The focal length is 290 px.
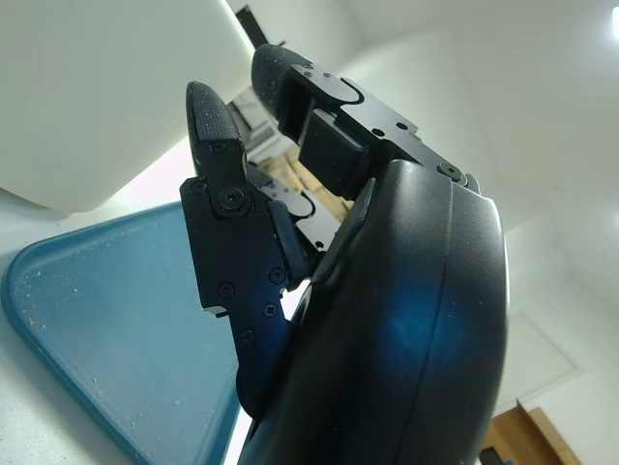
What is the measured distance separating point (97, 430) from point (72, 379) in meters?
0.028

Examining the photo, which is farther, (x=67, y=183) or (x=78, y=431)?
(x=67, y=183)

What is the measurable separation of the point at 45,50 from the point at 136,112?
0.047 meters

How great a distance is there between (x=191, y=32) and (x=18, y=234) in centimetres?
14.5

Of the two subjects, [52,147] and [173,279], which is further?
[173,279]

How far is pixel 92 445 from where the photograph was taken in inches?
5.35

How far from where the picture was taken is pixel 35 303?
14.5 cm

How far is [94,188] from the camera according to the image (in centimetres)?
19.4

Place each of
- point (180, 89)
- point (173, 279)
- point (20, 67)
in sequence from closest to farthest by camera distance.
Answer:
point (20, 67) < point (180, 89) < point (173, 279)

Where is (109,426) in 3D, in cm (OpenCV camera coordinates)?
(-9.6, 10.1, 14.5)

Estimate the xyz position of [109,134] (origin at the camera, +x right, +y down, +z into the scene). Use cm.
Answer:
(-11.2, -5.5, 17.2)

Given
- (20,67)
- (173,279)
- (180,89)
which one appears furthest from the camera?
(173,279)

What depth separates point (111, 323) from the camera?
0.177 meters

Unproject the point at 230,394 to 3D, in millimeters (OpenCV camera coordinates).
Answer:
(-54, 132, 229)

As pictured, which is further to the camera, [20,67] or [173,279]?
[173,279]

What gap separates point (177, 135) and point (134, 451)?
185mm

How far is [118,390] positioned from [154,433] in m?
0.033

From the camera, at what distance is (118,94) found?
0.515 ft

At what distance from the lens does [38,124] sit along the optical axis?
0.151 metres

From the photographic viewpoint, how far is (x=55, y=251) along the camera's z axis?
17.0 cm

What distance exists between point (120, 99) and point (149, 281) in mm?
128

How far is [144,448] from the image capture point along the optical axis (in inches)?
6.08

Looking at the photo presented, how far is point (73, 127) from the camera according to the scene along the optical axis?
160mm
